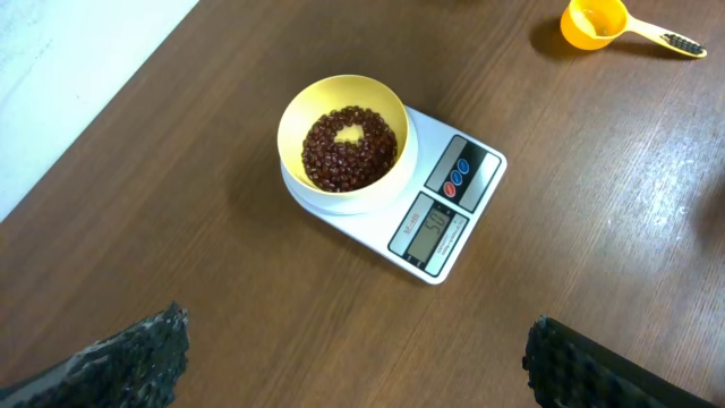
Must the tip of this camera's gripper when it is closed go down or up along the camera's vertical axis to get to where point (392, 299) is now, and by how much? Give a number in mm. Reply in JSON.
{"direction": "down", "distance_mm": 59}

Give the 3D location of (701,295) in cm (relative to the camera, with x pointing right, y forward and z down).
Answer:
(30.6, 32.9, 8.2)

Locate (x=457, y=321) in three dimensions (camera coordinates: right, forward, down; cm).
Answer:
(8.8, 34.7, 11.0)

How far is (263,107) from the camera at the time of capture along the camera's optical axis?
45.2 centimetres

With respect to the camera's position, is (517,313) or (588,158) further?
(588,158)

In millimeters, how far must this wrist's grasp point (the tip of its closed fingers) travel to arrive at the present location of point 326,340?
280

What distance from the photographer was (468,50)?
0.442 metres

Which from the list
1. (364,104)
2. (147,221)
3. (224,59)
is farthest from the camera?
(224,59)

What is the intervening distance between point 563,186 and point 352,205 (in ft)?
0.714

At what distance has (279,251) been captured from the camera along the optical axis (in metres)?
0.390

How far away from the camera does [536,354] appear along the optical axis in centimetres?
9.8

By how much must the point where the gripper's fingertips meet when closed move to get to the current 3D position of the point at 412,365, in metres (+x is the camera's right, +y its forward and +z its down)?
(0.047, 0.244, 0.115)

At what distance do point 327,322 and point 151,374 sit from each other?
11.47 inches

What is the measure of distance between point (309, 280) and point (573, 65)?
0.382m

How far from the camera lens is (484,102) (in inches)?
16.41

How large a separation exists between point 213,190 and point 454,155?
27.2 cm

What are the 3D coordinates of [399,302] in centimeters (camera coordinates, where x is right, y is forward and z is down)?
(3.5, 35.8, 9.5)

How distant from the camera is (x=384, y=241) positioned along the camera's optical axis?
356mm

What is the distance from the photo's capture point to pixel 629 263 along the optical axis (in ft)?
1.131

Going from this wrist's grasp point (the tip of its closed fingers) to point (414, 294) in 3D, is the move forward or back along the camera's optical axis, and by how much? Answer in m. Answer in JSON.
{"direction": "forward", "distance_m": 0.264}

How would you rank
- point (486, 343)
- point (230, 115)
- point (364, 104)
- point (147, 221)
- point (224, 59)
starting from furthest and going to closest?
point (224, 59), point (230, 115), point (147, 221), point (364, 104), point (486, 343)

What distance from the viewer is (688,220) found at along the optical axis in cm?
35.1

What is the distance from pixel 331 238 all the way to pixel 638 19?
439 millimetres

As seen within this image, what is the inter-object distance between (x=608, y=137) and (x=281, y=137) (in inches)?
13.33

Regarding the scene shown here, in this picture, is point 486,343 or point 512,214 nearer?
point 486,343

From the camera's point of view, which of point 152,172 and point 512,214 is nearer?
point 512,214

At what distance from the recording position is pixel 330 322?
360 millimetres
